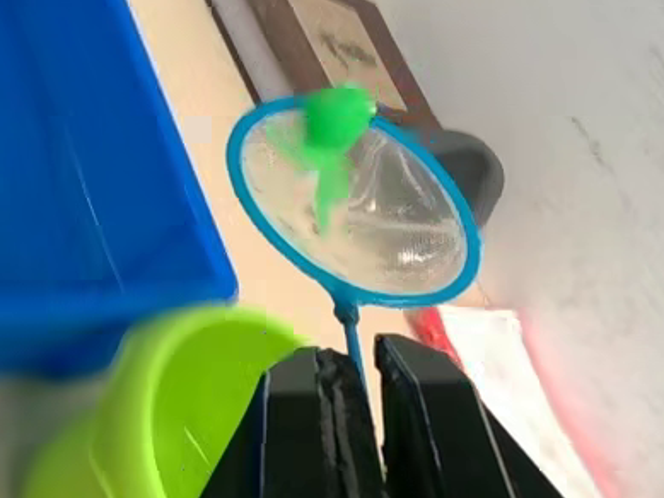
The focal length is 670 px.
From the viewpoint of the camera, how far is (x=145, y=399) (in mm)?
192

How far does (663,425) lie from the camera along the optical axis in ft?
1.988

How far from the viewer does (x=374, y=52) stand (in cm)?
70.1

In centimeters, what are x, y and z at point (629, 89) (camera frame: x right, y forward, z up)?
(28.1, 64.6, 15.0)

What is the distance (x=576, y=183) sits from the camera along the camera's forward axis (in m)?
0.662

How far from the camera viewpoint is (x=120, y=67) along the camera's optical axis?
0.298 m

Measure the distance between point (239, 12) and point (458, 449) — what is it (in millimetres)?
541

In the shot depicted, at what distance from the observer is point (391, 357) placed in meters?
0.082

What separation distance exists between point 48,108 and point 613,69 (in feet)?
1.748

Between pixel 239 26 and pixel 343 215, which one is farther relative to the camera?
pixel 239 26

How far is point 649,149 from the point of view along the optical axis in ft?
2.077

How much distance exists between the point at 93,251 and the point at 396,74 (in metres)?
0.486

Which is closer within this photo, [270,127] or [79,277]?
[270,127]

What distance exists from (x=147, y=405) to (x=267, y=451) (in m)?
0.138

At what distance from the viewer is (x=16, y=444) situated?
24.1 centimetres

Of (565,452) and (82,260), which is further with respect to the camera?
(565,452)

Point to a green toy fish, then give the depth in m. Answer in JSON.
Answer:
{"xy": [330, 128], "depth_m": 0.196}

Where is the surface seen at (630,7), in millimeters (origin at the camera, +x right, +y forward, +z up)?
(282, 648, 227)
